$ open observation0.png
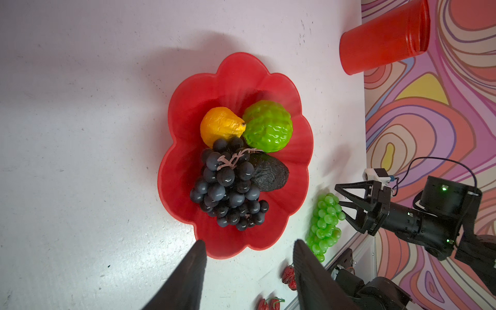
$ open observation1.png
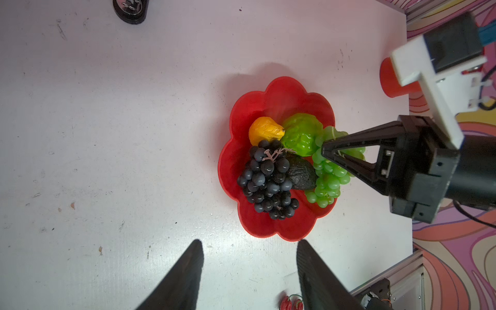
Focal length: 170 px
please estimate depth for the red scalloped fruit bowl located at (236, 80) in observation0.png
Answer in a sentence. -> It's roughly 238 mm from the lens.
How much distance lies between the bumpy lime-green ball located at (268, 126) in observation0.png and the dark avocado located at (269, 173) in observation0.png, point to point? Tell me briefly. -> Estimated: 62 mm.
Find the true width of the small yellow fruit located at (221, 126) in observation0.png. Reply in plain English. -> The small yellow fruit located at (221, 126) in observation0.png: about 51 mm.
